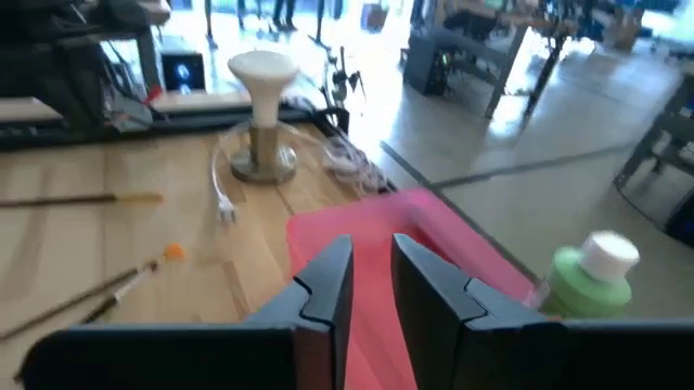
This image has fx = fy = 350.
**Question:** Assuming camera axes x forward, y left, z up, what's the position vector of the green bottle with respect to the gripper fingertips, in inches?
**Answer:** [4.9, -5.8, -1.9]

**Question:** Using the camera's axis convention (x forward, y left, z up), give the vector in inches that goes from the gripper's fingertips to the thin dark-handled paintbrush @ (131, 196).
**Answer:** [13.3, 11.1, 0.5]

